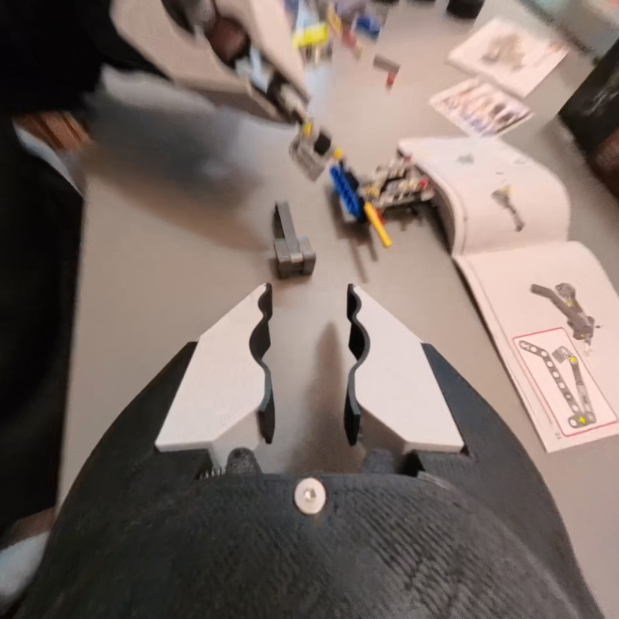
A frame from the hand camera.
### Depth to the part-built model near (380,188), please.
approx. 0.21 m

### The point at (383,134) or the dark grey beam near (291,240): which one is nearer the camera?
the dark grey beam near (291,240)

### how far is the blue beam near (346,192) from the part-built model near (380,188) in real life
approx. 0.03 m

